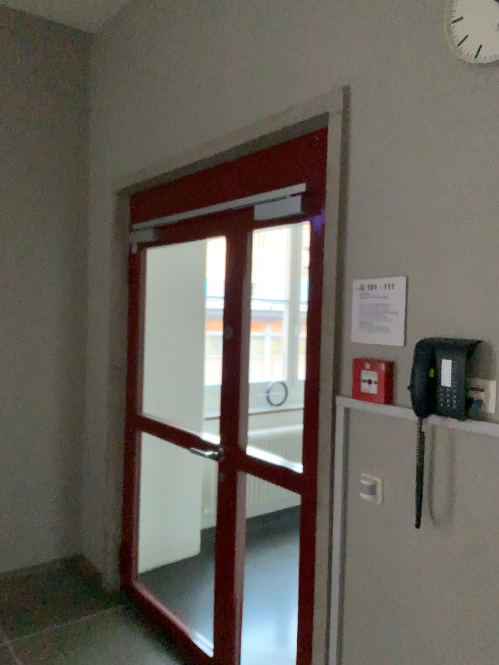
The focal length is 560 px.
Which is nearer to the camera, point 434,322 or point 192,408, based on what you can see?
point 434,322

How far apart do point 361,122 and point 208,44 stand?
43.8 inches

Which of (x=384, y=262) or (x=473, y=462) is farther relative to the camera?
(x=384, y=262)

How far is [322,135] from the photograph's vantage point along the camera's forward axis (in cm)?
203

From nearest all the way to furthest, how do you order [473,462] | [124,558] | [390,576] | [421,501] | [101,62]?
[473,462]
[421,501]
[390,576]
[124,558]
[101,62]

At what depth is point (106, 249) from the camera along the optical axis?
135 inches

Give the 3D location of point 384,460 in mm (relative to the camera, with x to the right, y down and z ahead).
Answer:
(422, 418, 1740)

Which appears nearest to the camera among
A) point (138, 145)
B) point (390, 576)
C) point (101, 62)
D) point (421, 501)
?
point (421, 501)

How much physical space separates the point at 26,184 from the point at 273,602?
2.89m

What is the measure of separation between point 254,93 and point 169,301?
5.80ft

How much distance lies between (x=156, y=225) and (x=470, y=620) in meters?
2.26

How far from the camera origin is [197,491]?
153 inches

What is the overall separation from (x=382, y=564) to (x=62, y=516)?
254 cm

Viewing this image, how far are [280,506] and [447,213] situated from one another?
11.4 feet

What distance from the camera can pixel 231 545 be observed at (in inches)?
94.1

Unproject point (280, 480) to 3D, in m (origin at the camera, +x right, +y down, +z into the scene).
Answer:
(0.13, 0.60, 2.18)

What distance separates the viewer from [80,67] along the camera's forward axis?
362cm

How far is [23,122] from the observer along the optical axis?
339cm

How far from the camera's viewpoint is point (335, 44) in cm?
191

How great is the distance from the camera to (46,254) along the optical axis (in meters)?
3.51

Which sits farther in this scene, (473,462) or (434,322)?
(434,322)

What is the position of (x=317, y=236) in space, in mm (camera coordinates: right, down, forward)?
(240, -311, 1966)

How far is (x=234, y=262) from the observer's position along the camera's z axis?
8.09 feet
